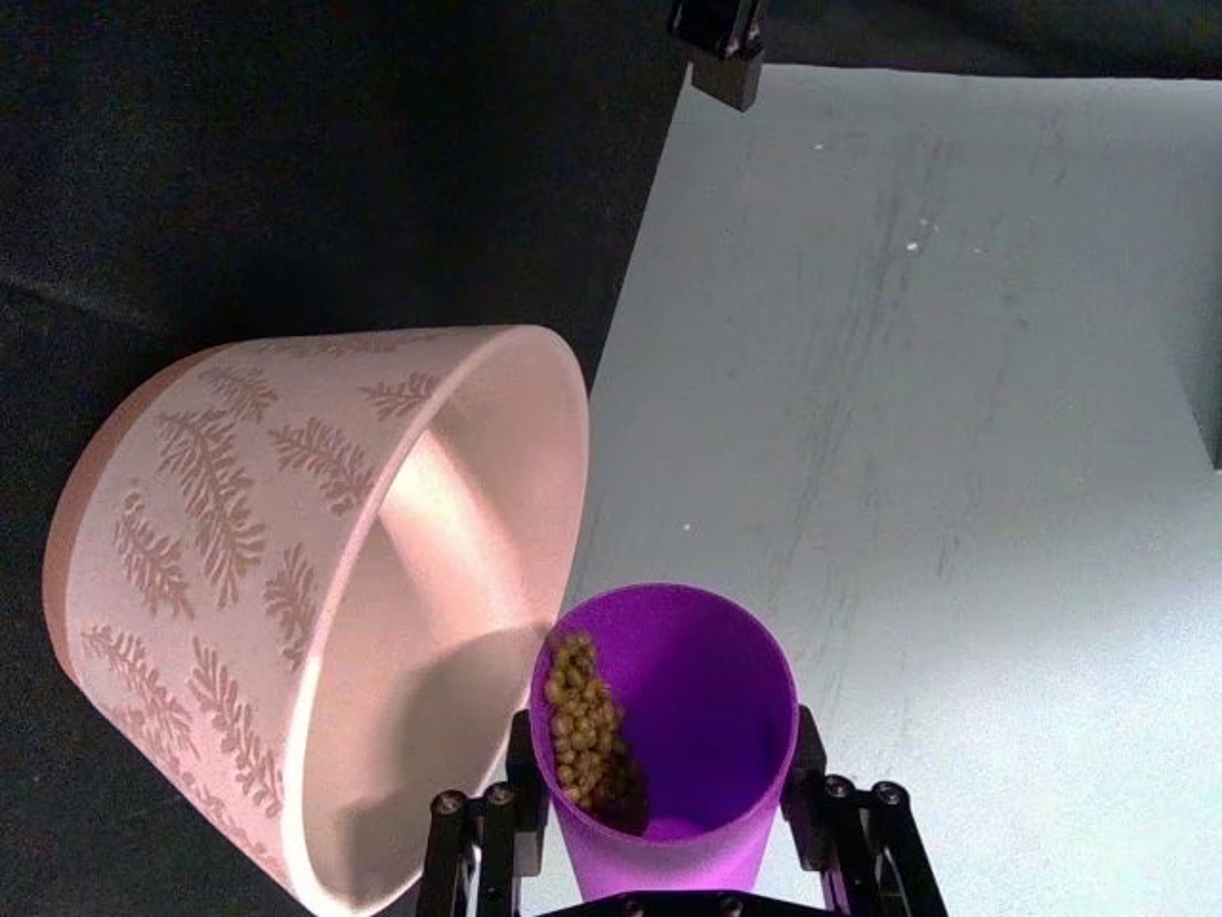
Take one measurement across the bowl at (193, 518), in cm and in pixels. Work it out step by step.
True size ≈ 10.7 cm
Opposite edges: (167, 778), (498, 327)
Size in the image = √((498 − 167)² + (778 − 327)²) = 559 px
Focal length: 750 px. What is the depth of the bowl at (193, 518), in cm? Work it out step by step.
Distance = focal length × true size / size in the image = 750 × 10.7 / 559 = 14.4 cm
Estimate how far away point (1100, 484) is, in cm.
66.8
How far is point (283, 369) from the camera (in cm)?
15.0
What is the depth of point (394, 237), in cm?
23.5
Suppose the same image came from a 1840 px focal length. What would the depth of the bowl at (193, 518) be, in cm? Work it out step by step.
Distance = focal length × true size / size in the image = 1840 × 10.7 / 559 = 35.2 cm
